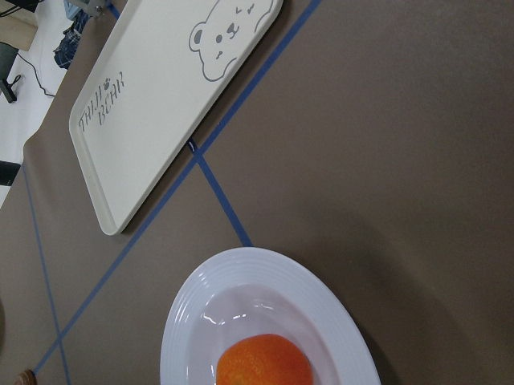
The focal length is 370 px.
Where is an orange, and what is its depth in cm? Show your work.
Location: (265, 358)
Edges: (219, 359), (307, 359)
Apparent span = 307 - 219 = 88 px
True span ~ 6.6 cm
Depth = focal length * true span / apparent span = 370 * 6.6 / 88 = 27.8 cm
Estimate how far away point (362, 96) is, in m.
0.29
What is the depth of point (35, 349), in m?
0.63
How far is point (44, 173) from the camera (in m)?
0.69
